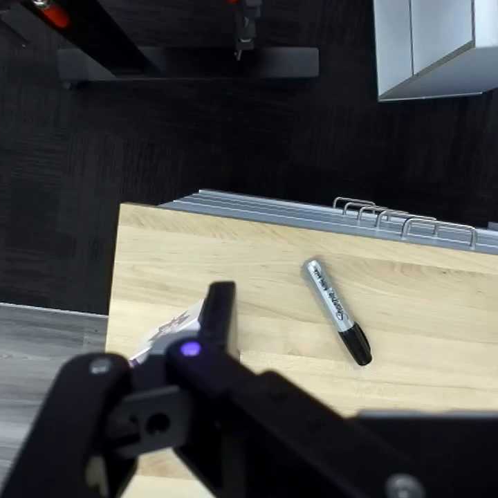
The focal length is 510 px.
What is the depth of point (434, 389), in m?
0.62
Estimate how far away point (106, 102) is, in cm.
138.8
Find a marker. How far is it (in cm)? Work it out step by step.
Position in the image: (351, 334)
Edges: (307, 261), (369, 362)
Apparent span = √((369 - 307)² + (362 - 261)²) = 119 px
Actual span ≈ 13.8 cm
Depth = focal length × actual span / apparent span = 510 × 13.8 / 119 = 59.1 cm
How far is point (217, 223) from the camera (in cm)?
57.3
